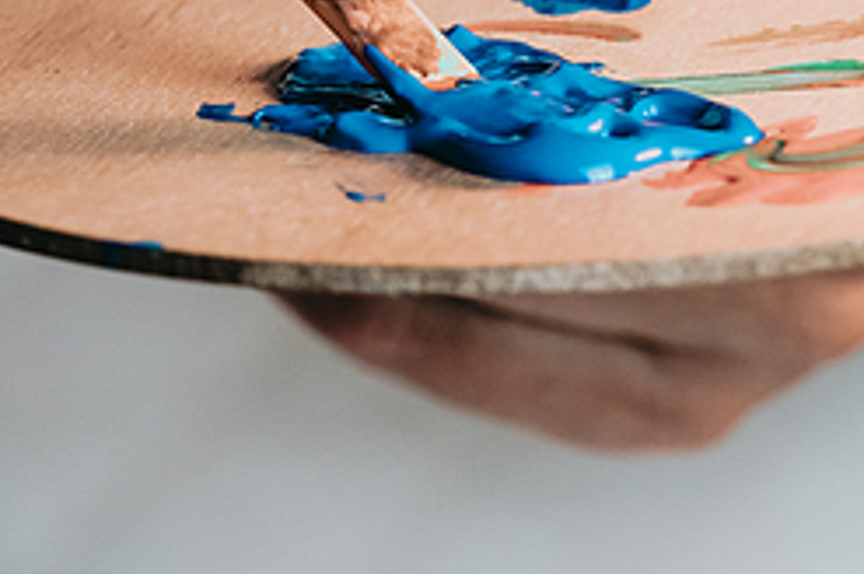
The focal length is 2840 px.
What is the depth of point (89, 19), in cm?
37.9
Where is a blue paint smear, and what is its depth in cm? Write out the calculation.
Pixel: (501, 117)
Edge pixels: (201, 110), (760, 131)
Apparent size = sqrt((760 - 201)^2 + (131 - 110)^2) = 559 px
Real size: about 6.7 cm
Distance from the camera = focal length * real size / apparent size = 2840 * 6.7 / 559 = 34.0 cm
